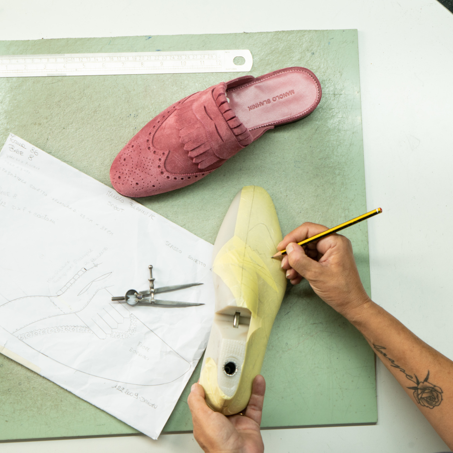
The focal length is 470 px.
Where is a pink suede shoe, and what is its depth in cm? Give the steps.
Pixel: (211, 130)
Edges: (111, 181), (315, 76)
Apparent size = sqrt((315 - 111)**2 + (181 - 76)**2) = 229 px
Physical size ~ 26.8 cm
Distance from the camera = focal length * physical size / apparent size = 470 * 26.8 / 229 = 55.0 cm
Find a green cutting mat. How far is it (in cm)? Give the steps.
Pixel: (273, 162)
Edges: (120, 40), (293, 424)
Apparent size = sqrt((293 - 120)**2 + (424 - 40)**2) = 421 px
Physical size ~ 50.9 cm
Distance from the camera = focal length * physical size / apparent size = 470 * 50.9 / 421 = 56.8 cm
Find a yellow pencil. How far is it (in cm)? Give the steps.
Pixel: (335, 229)
Edges: (271, 257), (382, 209)
Apparent size = sqrt((382 - 271)**2 + (257 - 209)**2) = 121 px
Physical size ~ 12.2 cm
Distance from the camera = focal length * physical size / apparent size = 470 * 12.2 / 121 = 47.4 cm
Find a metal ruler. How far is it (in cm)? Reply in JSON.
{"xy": [120, 62], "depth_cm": 57.3}
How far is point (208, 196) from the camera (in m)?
0.571
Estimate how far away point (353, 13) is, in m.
0.587
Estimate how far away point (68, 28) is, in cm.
57.6
